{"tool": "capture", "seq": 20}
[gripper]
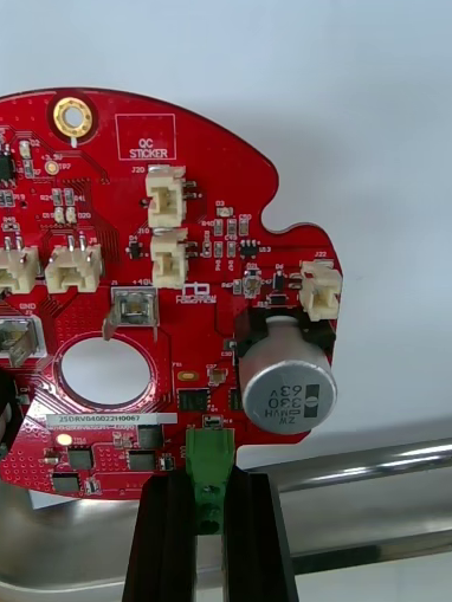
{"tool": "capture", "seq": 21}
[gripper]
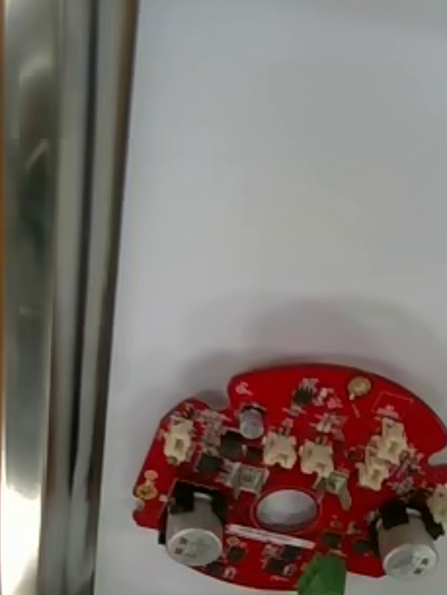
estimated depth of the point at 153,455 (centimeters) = 21.2
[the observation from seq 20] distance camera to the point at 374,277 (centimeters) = 14.5
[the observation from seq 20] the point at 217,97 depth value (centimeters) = 11.6
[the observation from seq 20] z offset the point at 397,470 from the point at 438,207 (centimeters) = 3.7
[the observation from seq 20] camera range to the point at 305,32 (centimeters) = 11.0
